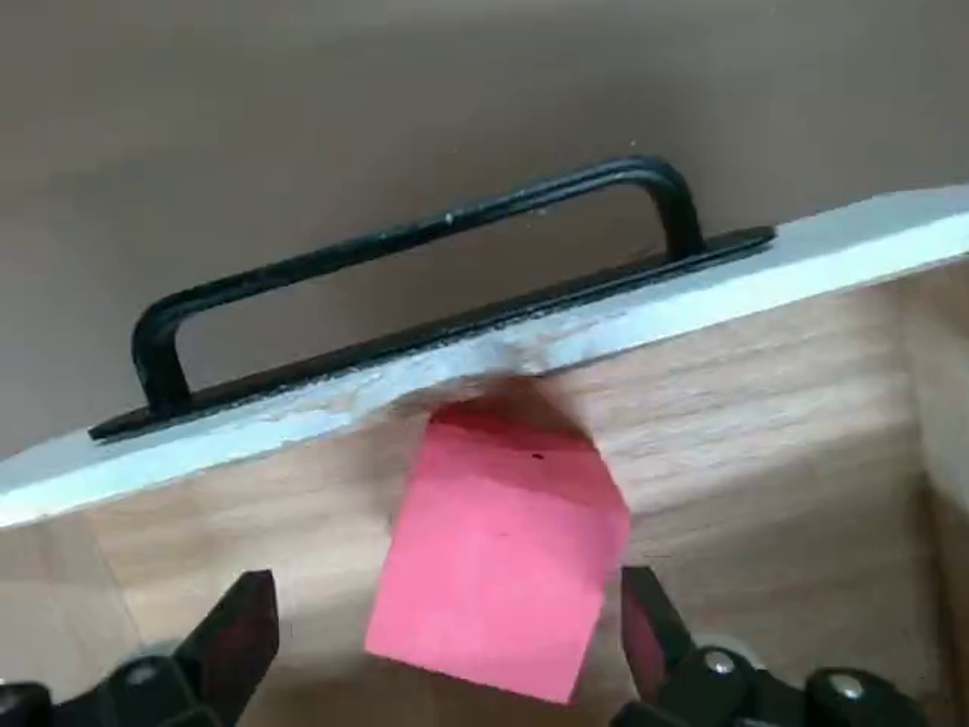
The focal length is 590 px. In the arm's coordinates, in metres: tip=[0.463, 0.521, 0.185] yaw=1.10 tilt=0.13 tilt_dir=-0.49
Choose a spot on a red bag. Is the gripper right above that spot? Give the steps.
Red bag: at (500, 568)
Going straight down, the gripper lands at: (454, 571)
Offset right in the image ≈ 0.013 m
Offset up in the image ≈ 0.002 m
Image right, in the arm's axes = (cos(yaw), sin(yaw)) = (cos(1.10), sin(1.10)) = (0.454, 0.891)
Image up, in the arm's axes = (-sin(yaw), cos(yaw)) = (-0.891, 0.454)
Move = offset right × image right + offset up × image up = 0.013 × (0.454, 0.891) + 0.002 × (-0.891, 0.454) = (0.004, 0.012) m
Goal = tip + move = (0.463, 0.521) + (0.004, 0.012) = (0.467, 0.533) m
Distance to move = √(0.004² + 0.012²) = 0.013 m
Lined up (within 0.02 m)? 0.013 < 0.02, so yes
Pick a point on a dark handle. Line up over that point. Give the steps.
Dark handle: at (406, 238)
Going straight down, the gripper lands at: (454, 571)
Offset right in the image ≈ -0.013 m
Offset up in the image ≈ 0.085 m
Image right, in the arm's axes = (cos(yaw), sin(yaw)) = (cos(1.10), sin(1.10)) = (0.454, 0.891)
Image up, in the arm's axes = (-sin(yaw), cos(yaw)) = (-0.891, 0.454)
Move = offset right × image right + offset up × image up = -0.013 × (0.454, 0.891) + 0.085 × (-0.891, 0.454) = (-0.082, 0.027) m
Goal = tip + move = (0.463, 0.521) + (-0.082, 0.027) = (0.381, 0.548) m
Distance to move = √((-0.082)² + 0.027²) = 0.086 m
Lined up before moving (within 0.02 m)? 0.086 ≥ 0.02, so no
